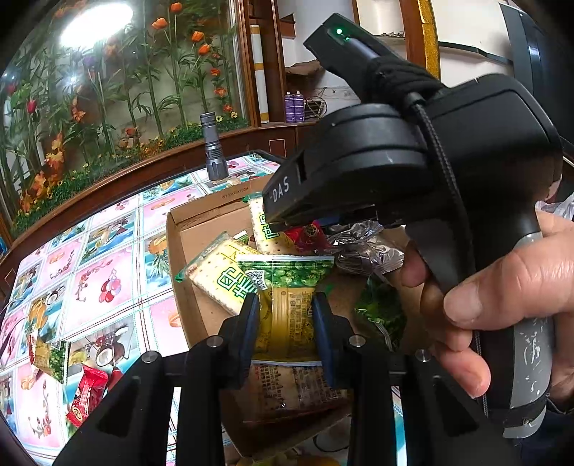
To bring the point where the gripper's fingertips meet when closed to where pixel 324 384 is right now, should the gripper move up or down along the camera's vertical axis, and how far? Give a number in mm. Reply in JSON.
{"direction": "down", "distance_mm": 48}

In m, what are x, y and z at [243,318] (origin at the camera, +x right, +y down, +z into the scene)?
(-0.019, 0.034, 0.092)

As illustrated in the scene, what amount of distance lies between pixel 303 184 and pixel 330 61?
6.1 cm

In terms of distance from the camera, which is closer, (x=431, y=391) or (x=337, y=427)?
(x=431, y=391)

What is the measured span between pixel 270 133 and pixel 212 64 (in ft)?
2.055

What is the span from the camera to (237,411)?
10.2cm

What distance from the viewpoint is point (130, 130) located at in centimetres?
88.7

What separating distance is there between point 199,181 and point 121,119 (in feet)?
3.123

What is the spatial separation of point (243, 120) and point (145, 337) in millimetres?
1405

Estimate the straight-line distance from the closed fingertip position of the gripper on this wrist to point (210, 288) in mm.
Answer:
55

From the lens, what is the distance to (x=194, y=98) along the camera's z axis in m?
1.046

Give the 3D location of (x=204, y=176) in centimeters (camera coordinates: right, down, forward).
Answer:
(-19.9, -15.8, 49.4)

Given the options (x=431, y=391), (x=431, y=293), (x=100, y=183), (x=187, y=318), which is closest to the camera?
(x=431, y=391)

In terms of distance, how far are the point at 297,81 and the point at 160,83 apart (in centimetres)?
94.8

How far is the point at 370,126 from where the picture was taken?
4.7cm

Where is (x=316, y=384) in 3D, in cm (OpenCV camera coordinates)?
(1.8, 8.3, 10.8)

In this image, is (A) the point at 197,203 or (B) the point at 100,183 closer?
(A) the point at 197,203

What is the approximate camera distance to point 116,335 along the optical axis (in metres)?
0.157

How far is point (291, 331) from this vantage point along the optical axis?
0.347 ft

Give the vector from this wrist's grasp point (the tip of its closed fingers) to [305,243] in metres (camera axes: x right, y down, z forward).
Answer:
(0.014, -0.033, 0.036)

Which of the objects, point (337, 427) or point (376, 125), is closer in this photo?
point (376, 125)

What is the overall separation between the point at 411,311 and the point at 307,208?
146mm

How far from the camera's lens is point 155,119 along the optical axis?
3.139 feet

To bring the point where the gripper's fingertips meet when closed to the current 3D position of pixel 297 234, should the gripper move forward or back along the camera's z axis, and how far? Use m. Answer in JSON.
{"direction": "forward", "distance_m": 0.037}

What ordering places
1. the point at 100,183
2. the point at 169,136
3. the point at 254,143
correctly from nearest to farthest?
1. the point at 100,183
2. the point at 169,136
3. the point at 254,143

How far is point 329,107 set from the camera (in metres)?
1.454

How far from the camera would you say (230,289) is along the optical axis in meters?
0.144
